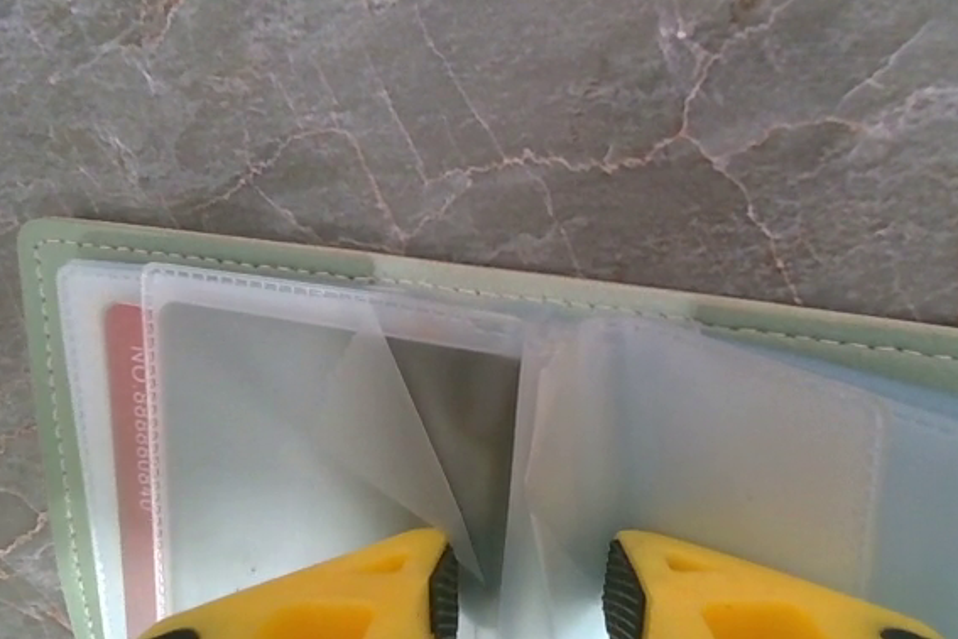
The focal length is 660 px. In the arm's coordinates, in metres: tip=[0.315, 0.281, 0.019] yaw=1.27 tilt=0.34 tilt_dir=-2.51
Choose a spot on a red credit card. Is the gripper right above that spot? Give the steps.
Red credit card: at (127, 365)
Where the gripper would land: (540, 557)
Error right in the picture: about -0.070 m
Error up in the picture: about 0.022 m
Picture right, in the arm's axes = (cos(yaw), sin(yaw)) = (cos(1.27), sin(1.27)) = (0.296, 0.955)
Picture up, in the arm's axes = (-sin(yaw), cos(yaw)) = (-0.955, 0.296)
Move = error right * picture right + error up * picture up = -0.070 * (0.296, 0.955) + 0.022 * (-0.955, 0.296) = (-0.042, -0.060) m
New position = tip + move = (0.315, 0.281) + (-0.042, -0.060) = (0.273, 0.221) m
Distance to move = sqrt((-0.042)^2 + (-0.060)^2) = 0.073 m
Lined up (within 0.02 m)? 0.073 >= 0.02, so no
